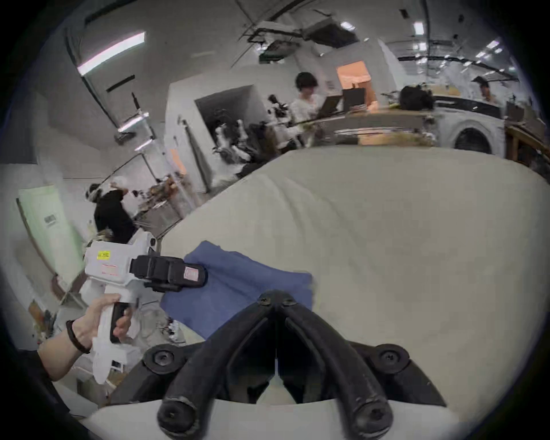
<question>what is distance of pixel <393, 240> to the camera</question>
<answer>Estimated at 24.5 cm.</answer>
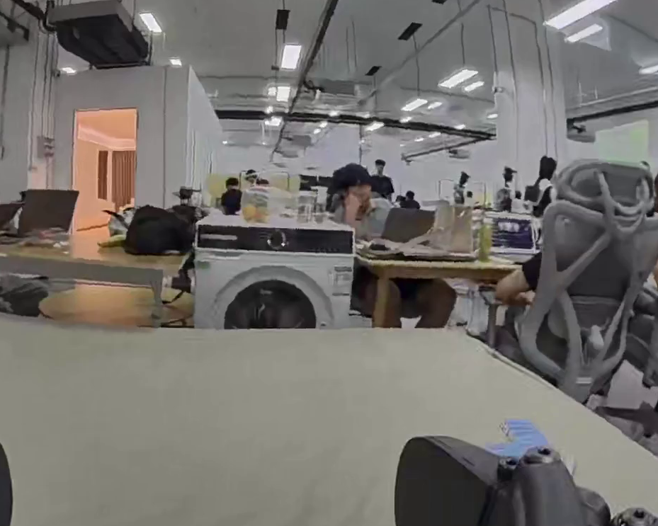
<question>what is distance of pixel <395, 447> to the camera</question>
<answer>Estimated at 60.6 cm.</answer>
